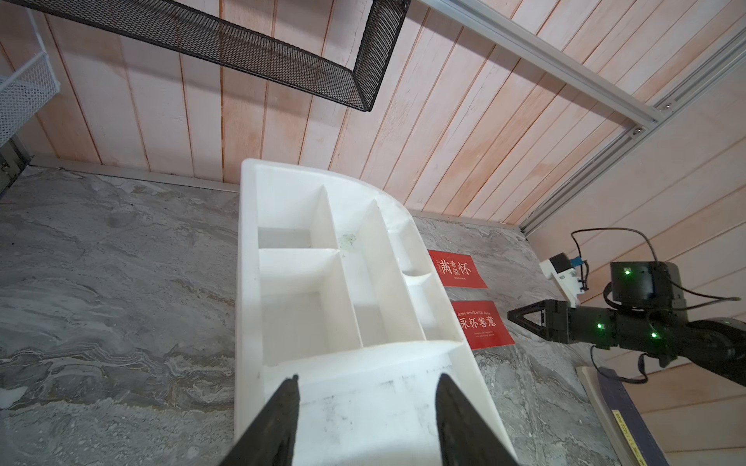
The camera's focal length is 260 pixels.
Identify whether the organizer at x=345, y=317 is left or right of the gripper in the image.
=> left
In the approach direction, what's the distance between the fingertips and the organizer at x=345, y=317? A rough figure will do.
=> 6 centimetres
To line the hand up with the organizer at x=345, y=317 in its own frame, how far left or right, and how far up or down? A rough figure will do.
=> 1 centimetre to the left / 3 centimetres down
